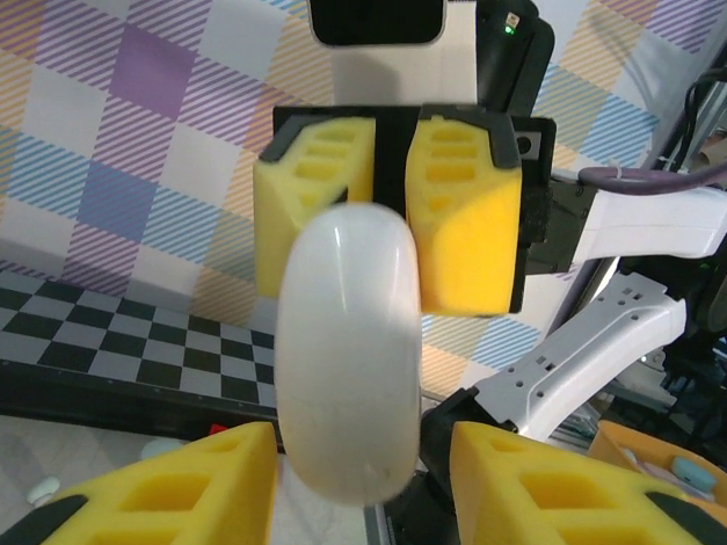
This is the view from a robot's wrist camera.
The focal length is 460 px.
Input: By how much does the camera's distance to the surface at 37,393 exceed its distance to the surface at 459,14?
Output: around 23.5 cm
Input: By how much does the camera's distance to the surface at 179,379 exceed its distance to the surface at 482,440?
Output: around 36.0 cm
Input: By how much does the camera's distance to the surface at 464,118 exceed its distance to the surface at 293,212?
Output: around 3.7 cm
Input: I want to know how far the surface at 453,285 is from the camera.
Output: around 8.9 cm
Input: From the surface at 459,14, how far is the surface at 179,379?
Output: around 41.0 cm
Input: Tell me the distance between the surface at 464,118 and the surface at 293,212.
Output: around 6.4 cm
Input: How long would a straight line from the surface at 453,285 to the surface at 37,393 be?
Output: around 42.0 cm
